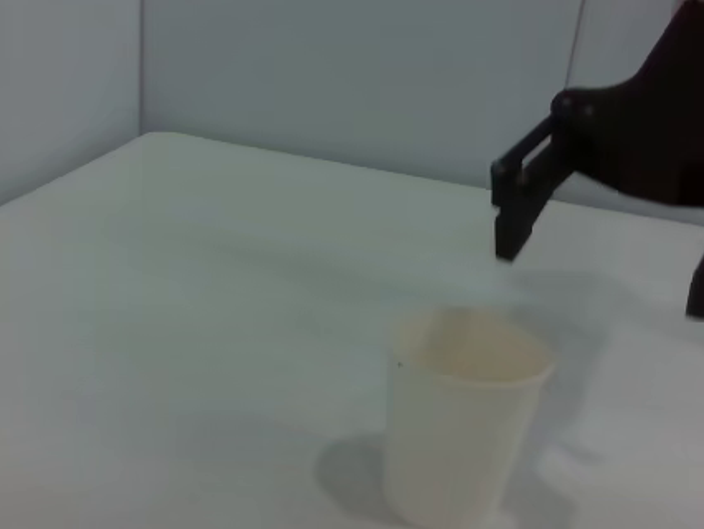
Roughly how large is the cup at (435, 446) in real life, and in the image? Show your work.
Physical size ≈ 10.2 cm
Edges: (405, 522), (492, 309)
Size in the image = √((492 - 405)² + (522 - 309)²) = 230 px
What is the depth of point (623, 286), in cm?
72.0
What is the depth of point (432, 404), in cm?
40.3
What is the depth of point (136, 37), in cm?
90.9
